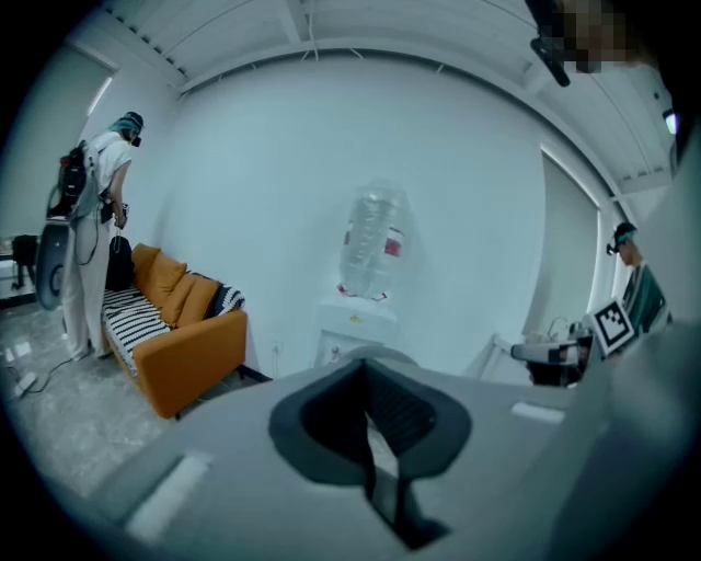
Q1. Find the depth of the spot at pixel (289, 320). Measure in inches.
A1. The spot at pixel (289, 320) sits about 38.8 in away.

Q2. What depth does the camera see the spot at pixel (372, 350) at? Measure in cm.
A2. Looks like 51.9 cm.

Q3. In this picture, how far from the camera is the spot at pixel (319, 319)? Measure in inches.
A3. Its depth is about 24.8 in.

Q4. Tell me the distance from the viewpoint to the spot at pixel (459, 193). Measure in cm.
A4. Somewhere near 84.0 cm.

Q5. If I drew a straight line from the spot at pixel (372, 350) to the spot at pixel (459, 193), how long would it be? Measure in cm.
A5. About 100.5 cm.

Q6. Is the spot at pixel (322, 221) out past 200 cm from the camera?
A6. Nope.

